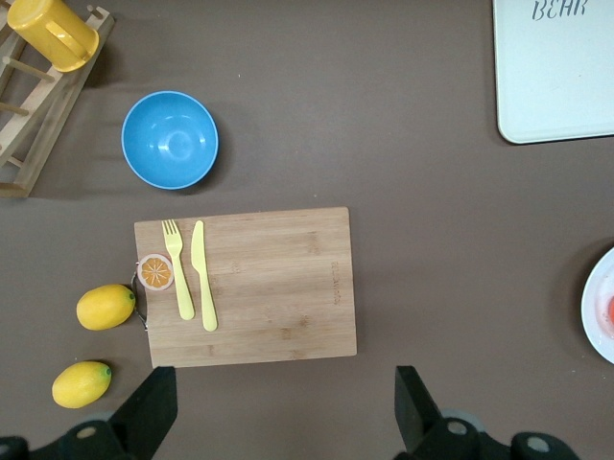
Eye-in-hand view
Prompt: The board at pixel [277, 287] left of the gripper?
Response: yes

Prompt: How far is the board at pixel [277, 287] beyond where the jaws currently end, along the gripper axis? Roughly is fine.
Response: The board at pixel [277, 287]: 41 cm.

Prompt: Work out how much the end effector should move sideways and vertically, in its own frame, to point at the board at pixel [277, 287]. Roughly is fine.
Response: Go 4 cm to the left and 6 cm down.

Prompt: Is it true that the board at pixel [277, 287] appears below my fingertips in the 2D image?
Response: No.

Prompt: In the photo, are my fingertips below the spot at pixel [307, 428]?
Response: No.

